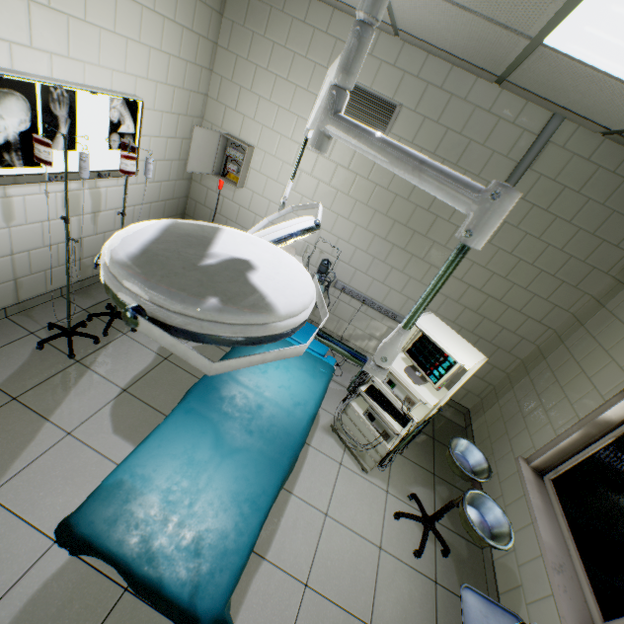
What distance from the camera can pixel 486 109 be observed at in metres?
2.97

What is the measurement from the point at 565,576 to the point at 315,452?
195 cm

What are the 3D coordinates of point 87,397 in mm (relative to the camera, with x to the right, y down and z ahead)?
(-1826, 692, 2575)

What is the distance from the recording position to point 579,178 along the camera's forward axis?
9.73 ft

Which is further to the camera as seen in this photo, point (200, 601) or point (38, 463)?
point (38, 463)

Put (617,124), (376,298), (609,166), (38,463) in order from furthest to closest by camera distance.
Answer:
(376,298) → (609,166) → (617,124) → (38,463)

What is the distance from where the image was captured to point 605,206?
118 inches

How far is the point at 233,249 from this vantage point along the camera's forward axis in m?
0.99

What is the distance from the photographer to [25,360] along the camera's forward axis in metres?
2.61

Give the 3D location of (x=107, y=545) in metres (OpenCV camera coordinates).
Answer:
(-0.82, 0.93, 1.26)

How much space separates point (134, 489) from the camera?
1443 mm

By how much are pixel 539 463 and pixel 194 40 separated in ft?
17.1

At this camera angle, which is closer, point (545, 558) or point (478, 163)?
point (545, 558)

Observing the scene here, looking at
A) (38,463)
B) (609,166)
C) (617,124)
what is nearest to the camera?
(38,463)

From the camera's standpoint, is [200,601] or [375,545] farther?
[375,545]

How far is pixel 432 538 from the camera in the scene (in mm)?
2793

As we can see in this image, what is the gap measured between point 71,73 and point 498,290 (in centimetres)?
439

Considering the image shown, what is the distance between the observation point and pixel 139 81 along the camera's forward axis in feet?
9.38

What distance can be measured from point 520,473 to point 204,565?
2.78 metres

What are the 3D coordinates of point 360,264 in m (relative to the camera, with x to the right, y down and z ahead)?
(0.62, -0.61, 3.99)

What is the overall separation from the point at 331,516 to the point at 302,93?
4116mm

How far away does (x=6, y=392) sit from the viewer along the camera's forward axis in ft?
7.78

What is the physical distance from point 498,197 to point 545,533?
2927 mm
